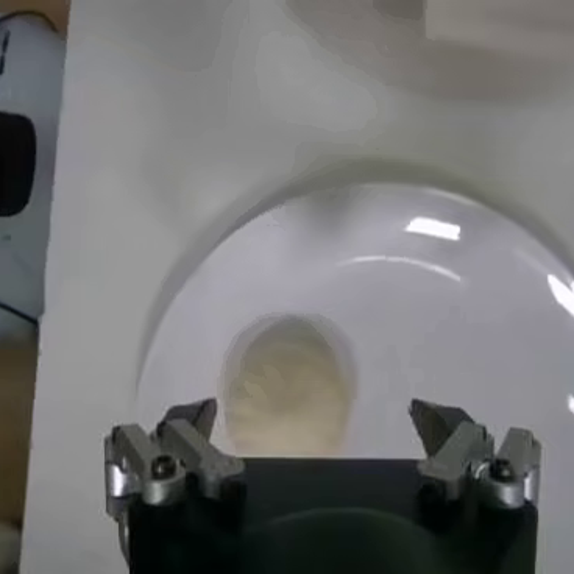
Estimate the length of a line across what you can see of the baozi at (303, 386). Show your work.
Physical span: about 8.1 cm
Opposite edges: (228, 386), (351, 386)
Span in the image = 351 - 228 = 123 px
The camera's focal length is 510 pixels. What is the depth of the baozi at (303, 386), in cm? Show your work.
Distance = focal length * physical span / span in the image = 510 * 8.1 / 123 = 33.6 cm
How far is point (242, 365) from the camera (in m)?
0.333
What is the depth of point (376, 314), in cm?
34.0
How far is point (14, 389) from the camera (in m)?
1.032
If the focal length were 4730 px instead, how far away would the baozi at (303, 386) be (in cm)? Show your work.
Distance = focal length * physical span / span in the image = 4730 * 8.1 / 123 = 311.5 cm
